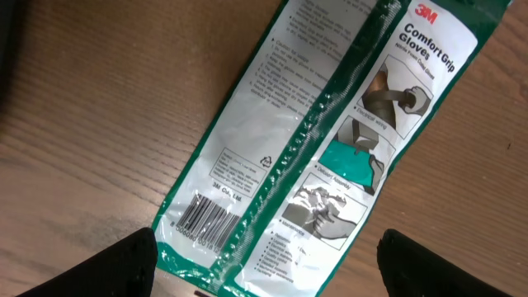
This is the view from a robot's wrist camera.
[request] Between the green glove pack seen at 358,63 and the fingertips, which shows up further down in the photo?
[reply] In the photo, the fingertips appear further down.
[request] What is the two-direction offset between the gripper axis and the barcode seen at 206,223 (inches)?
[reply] To line the gripper up with the barcode seen at 206,223 in its own frame, it should move 1.6 in to the left and 2.4 in down.
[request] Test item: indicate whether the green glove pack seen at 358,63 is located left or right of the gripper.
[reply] In the photo, the green glove pack seen at 358,63 is found to the right of the gripper.
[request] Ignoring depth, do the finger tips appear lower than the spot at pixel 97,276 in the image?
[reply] No.
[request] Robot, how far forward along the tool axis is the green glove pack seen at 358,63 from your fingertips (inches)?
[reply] The approach depth from the fingertips to the green glove pack seen at 358,63 is about 4.5 in.
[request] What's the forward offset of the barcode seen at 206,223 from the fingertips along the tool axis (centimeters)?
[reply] The remaining forward travel before the fingers are even with the barcode seen at 206,223 is 7.7 cm.
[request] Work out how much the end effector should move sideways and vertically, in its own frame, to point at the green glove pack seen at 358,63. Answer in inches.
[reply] The sideways and vertical offset from the gripper's axis to the green glove pack seen at 358,63 is 2.4 in to the right and 1.8 in up.
